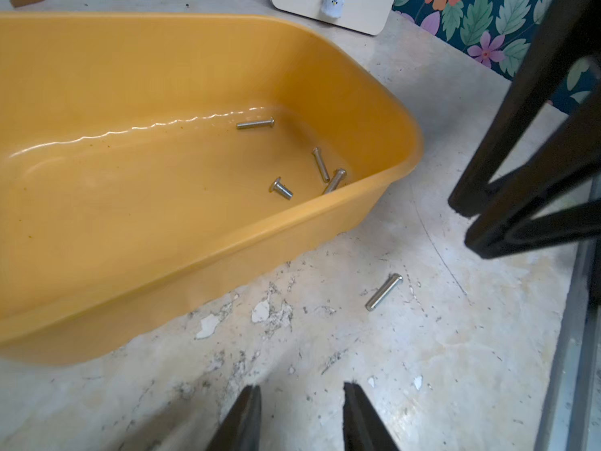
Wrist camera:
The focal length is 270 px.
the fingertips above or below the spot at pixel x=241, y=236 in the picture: below
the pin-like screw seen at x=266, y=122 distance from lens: 230 millimeters
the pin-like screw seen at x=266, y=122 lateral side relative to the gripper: left
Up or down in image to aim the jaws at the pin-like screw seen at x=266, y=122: up
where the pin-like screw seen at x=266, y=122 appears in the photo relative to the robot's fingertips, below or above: above
